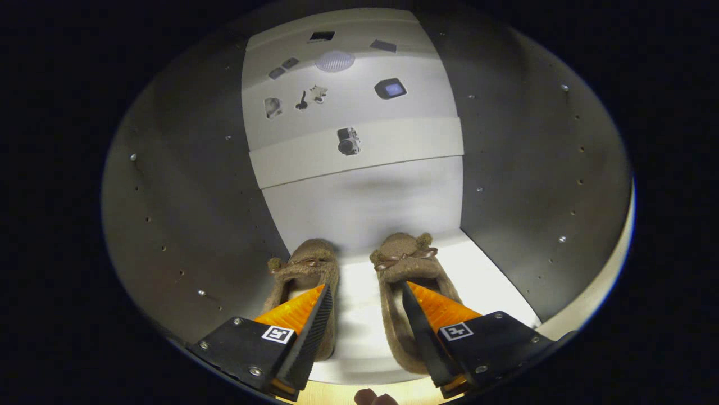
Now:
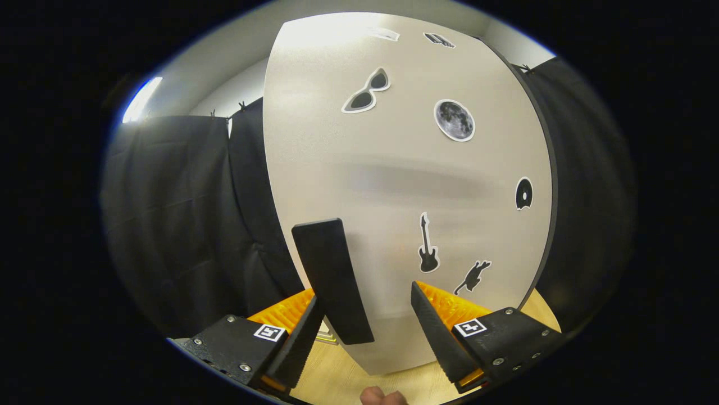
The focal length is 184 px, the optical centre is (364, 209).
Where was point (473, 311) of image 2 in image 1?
on the gripper
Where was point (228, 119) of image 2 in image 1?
out of view
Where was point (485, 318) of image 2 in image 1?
on the gripper
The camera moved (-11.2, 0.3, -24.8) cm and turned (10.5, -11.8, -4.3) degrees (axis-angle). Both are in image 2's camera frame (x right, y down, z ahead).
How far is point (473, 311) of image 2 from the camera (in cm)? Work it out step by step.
In image 1: it moves with the camera, so can't triangulate
Depth ~ 8.1 cm
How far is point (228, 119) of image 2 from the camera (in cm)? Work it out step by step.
In image 1: out of view, so can't triangulate
Depth ~ 82.9 cm
